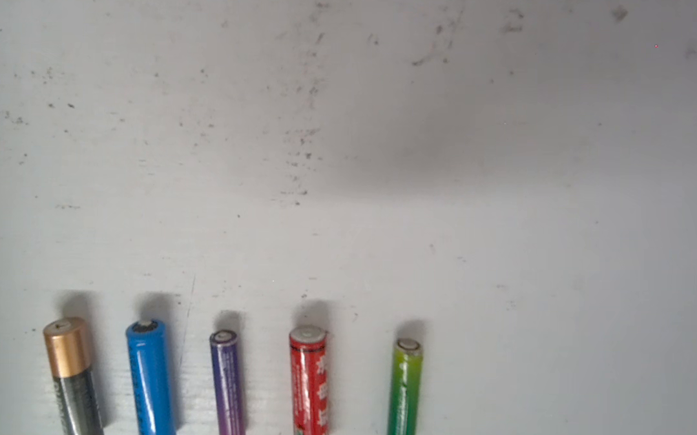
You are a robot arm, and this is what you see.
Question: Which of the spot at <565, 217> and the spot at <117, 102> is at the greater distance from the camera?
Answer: the spot at <565, 217>

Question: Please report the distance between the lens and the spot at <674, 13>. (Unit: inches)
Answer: ~6.2 in

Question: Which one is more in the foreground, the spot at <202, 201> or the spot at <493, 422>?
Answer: the spot at <202, 201>

